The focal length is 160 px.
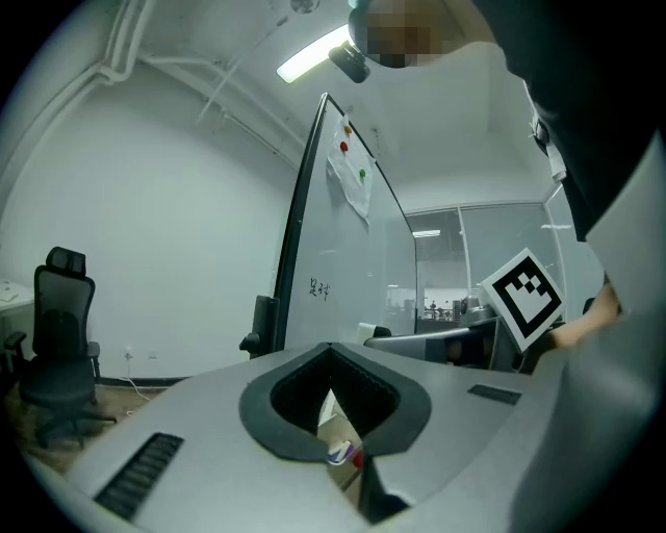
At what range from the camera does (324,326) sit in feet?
0.759

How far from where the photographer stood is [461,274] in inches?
56.64

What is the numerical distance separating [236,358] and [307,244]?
1922mm

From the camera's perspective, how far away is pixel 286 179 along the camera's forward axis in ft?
7.224

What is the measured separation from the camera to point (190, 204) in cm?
122.8

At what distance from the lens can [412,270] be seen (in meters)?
0.850

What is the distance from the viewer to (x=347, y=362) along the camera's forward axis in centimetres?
8.5

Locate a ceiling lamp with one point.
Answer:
(313, 57)

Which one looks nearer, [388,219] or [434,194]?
[388,219]

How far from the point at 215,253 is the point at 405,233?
1.720 meters

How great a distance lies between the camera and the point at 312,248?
224mm

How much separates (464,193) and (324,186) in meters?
2.420

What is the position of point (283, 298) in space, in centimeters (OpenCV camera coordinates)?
(-5.6, 3.9, 18.5)

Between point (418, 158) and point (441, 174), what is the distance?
527mm

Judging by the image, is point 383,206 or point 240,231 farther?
point 240,231

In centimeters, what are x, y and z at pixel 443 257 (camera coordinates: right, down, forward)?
(133.6, -10.5, 159.8)

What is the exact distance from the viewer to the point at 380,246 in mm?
440

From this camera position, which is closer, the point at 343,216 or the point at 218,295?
the point at 343,216
